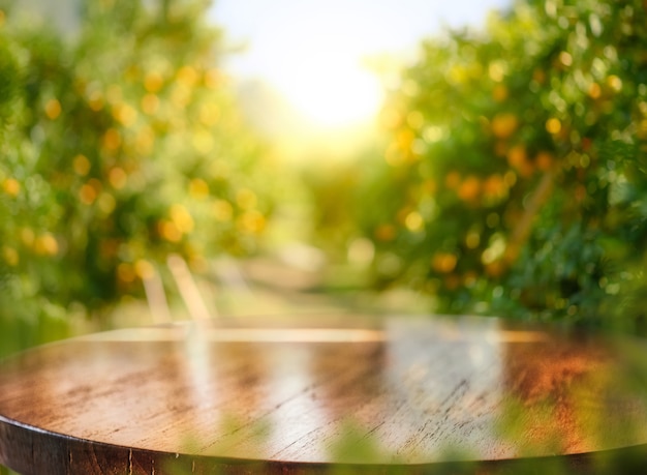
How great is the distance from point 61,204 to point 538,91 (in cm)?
206

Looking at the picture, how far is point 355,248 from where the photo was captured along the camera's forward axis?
577 centimetres

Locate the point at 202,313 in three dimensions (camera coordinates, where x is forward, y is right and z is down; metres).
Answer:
(4.14, -0.65, 0.40)

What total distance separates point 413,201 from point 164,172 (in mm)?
1248

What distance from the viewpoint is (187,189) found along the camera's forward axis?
407cm

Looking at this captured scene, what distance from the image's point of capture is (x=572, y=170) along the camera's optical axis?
2189 mm

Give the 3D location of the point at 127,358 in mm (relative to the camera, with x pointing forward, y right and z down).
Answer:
(1431, -363, 224)

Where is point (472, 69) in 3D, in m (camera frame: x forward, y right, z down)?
(2.70, 0.52, -0.59)

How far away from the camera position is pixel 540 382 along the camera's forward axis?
1144 millimetres

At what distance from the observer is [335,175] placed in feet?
29.0

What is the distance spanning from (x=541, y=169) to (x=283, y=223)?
486 centimetres

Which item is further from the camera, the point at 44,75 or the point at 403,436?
the point at 44,75

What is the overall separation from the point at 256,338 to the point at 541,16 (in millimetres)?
1180

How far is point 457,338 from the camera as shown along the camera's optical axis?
1.60 m

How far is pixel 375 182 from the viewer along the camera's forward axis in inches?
140

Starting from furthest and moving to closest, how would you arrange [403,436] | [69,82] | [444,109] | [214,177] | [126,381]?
[214,177] → [69,82] → [444,109] → [126,381] → [403,436]

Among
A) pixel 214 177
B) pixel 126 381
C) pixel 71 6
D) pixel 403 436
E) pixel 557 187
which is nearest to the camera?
pixel 403 436

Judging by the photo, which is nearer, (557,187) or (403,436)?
(403,436)

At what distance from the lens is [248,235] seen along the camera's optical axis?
4551mm

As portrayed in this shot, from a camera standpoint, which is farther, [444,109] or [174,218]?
[174,218]

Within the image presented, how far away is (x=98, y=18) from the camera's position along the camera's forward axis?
11.8 feet

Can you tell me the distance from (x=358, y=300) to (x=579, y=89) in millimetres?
4825

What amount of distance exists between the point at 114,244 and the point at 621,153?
2569mm
